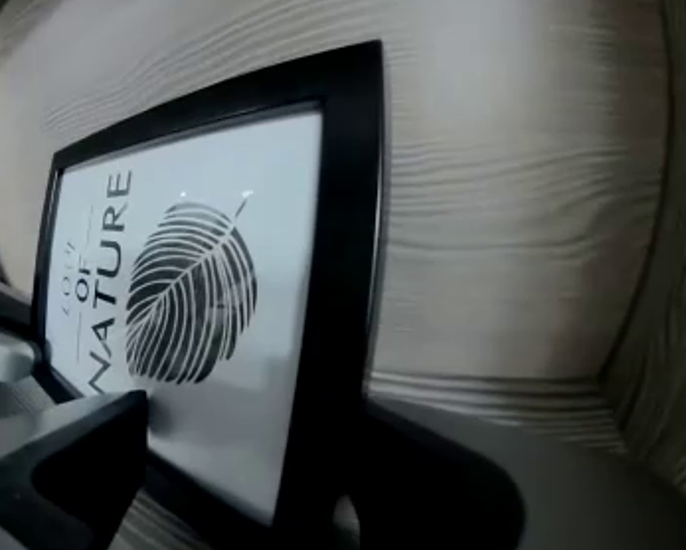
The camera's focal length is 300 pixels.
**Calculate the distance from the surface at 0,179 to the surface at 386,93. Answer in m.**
0.362 m

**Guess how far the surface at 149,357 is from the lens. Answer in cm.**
9.7 cm

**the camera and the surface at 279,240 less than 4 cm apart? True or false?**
False

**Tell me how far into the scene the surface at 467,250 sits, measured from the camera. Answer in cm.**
11.8 cm

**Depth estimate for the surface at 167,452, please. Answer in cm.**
9.4 cm

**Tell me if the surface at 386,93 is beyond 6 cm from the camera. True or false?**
True

